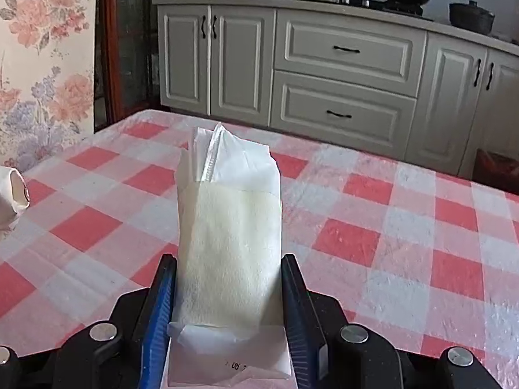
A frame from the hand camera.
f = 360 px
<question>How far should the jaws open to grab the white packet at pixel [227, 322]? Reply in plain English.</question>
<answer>Something like 3.3 cm.</answer>
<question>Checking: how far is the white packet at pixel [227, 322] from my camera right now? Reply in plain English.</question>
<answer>Somewhere near 10.0 cm.</answer>
